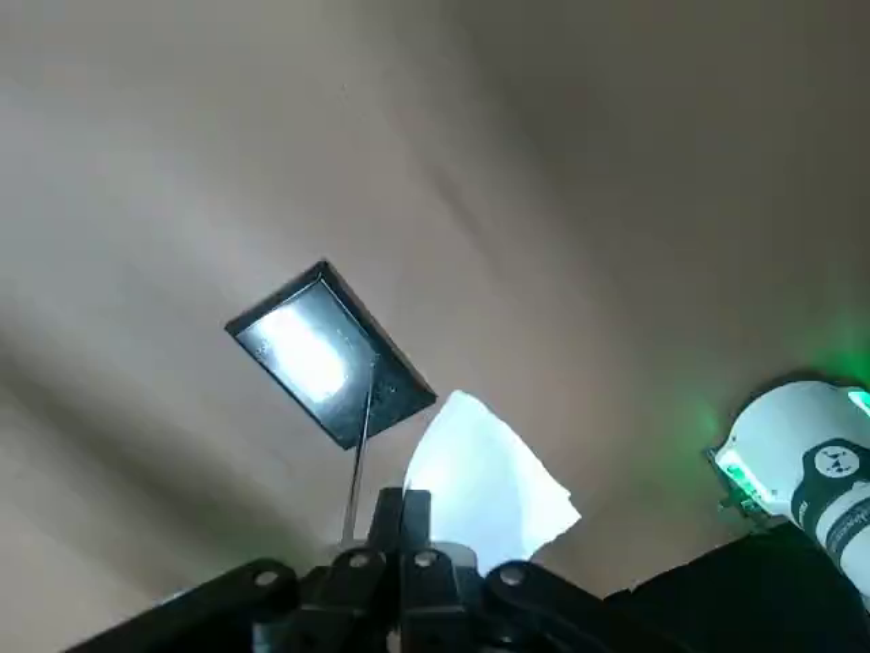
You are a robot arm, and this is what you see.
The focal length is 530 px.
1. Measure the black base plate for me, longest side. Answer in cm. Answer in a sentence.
The longest measurement of the black base plate is around 20.3 centimetres.
